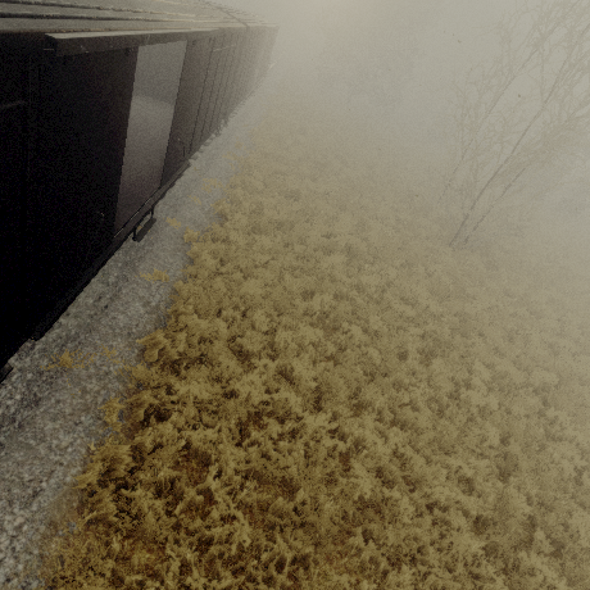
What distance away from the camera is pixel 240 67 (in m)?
16.1

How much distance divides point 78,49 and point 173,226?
7.50 meters

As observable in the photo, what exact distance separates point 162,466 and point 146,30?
635 centimetres

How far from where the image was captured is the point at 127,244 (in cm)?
940

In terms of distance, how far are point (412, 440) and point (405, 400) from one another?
85 cm

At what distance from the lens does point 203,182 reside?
14.0 metres

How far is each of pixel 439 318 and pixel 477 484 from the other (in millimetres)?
5080

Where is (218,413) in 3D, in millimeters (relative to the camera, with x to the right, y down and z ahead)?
(-1381, 2065, 7445)

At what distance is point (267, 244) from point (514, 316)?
8878 millimetres

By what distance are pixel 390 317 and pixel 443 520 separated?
4967mm

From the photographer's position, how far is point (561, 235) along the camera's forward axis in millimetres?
25343

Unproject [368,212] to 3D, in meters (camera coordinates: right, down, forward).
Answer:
(3.08, -3.59, 17.39)

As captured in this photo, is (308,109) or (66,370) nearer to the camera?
(66,370)

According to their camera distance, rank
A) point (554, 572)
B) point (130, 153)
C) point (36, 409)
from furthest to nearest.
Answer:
point (130, 153), point (554, 572), point (36, 409)

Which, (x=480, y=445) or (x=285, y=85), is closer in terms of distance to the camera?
(x=480, y=445)

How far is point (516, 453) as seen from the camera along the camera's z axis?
28.8ft

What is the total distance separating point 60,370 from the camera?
6.45m

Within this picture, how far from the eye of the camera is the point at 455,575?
21.0 feet

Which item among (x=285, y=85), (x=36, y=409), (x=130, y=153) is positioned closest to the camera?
(x=36, y=409)

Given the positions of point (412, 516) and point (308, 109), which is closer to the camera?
point (412, 516)

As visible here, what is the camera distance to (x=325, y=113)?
33392 millimetres

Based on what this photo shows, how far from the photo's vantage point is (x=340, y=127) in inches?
1184
